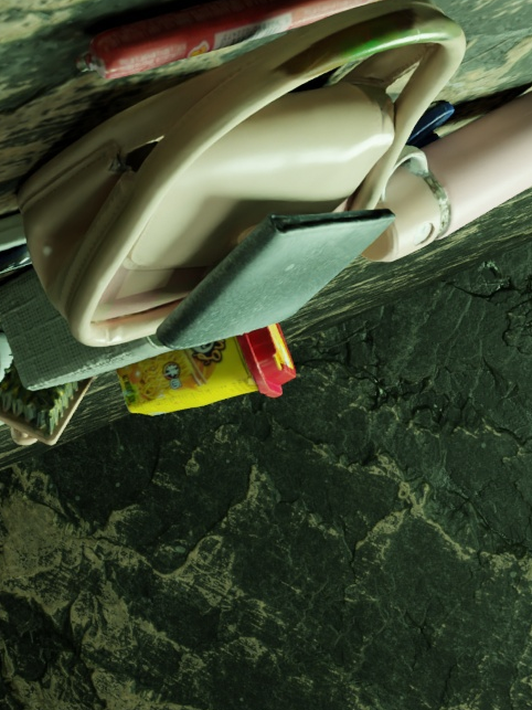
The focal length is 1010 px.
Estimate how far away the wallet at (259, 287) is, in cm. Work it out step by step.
Edges: (153, 341), (394, 215)
True size ≈ 14.6 cm
Apparent size = sqrt((394 - 153)^2 + (341 - 215)^2) = 272 px
Depth = focal length * true size / apparent size = 1010 * 14.6 / 272 = 54.2 cm
